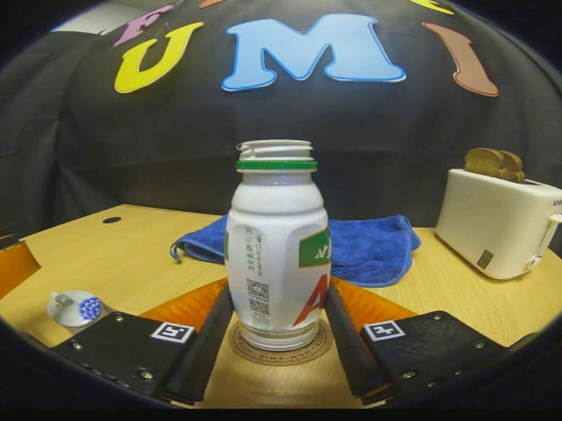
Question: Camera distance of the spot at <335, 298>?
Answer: Looks like 11.1 cm.

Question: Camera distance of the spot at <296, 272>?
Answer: Looks like 10.3 cm.

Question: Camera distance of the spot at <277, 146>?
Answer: Looks like 9.9 cm.

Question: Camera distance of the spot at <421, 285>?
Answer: Looks like 20.5 cm.

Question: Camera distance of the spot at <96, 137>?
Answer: Looks like 51.5 cm.

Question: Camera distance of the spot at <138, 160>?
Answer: Looks like 54.3 cm.

